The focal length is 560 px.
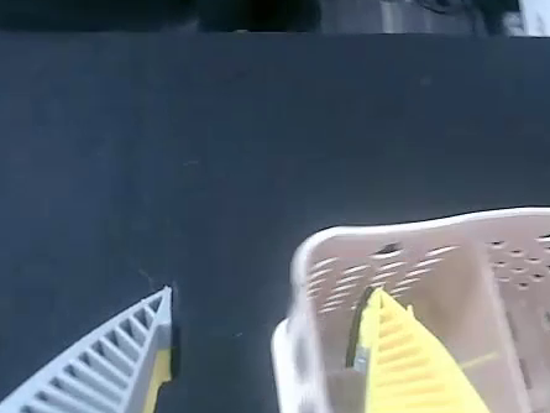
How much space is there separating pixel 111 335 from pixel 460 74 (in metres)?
0.35

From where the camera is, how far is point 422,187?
371mm

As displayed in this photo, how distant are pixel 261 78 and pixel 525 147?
0.594ft

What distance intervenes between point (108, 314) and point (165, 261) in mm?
46

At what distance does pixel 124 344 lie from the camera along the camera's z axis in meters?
0.10

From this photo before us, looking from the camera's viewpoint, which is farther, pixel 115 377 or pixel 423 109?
pixel 423 109

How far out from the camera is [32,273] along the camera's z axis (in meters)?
0.34

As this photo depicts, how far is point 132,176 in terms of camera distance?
0.36 meters

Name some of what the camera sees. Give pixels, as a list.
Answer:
- basket (407, 236)

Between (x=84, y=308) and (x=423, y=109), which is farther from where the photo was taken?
(x=423, y=109)

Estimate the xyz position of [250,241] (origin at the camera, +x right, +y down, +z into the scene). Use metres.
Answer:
(-0.016, 0.022, 0.351)

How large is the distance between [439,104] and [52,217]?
0.27 meters

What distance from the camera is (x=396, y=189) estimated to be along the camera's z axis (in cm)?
36.9

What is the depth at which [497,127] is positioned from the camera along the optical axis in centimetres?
38.8

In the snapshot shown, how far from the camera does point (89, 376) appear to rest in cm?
9.4

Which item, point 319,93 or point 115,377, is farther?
point 319,93

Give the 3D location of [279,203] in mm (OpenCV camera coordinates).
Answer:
(3, -2, 361)

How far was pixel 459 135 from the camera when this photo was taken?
1.262 feet
